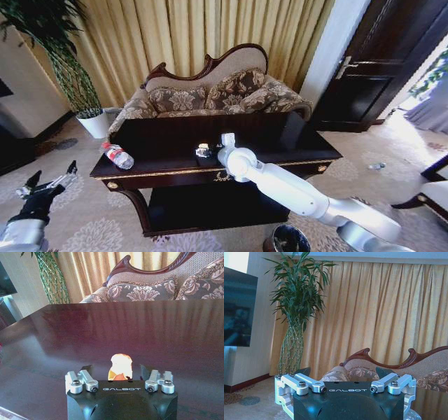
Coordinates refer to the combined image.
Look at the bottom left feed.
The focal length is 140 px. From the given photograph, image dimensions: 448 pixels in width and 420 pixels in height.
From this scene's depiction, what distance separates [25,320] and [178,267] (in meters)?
1.456

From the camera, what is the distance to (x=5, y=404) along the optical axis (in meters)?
0.235

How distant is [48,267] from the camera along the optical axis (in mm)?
1713

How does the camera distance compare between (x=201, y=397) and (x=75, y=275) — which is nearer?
(x=201, y=397)

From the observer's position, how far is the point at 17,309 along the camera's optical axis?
2.245 metres

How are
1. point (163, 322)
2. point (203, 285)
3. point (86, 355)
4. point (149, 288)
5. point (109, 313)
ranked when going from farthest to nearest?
point (149, 288)
point (203, 285)
point (109, 313)
point (163, 322)
point (86, 355)

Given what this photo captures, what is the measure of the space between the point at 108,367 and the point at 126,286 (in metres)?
1.299

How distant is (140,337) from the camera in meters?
0.321

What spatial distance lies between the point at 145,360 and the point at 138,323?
0.146 m

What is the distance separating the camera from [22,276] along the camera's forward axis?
2269 millimetres

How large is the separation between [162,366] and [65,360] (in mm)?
199

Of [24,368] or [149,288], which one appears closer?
[24,368]

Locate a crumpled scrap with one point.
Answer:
(120, 366)

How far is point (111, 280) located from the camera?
1.641m

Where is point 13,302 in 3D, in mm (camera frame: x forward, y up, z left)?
(2194, 550, 1563)

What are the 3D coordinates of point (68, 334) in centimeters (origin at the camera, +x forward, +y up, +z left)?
(39.6, 0.7, 12.0)

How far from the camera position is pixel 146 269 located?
1.983 meters

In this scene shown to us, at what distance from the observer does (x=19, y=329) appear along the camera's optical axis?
0.494 m
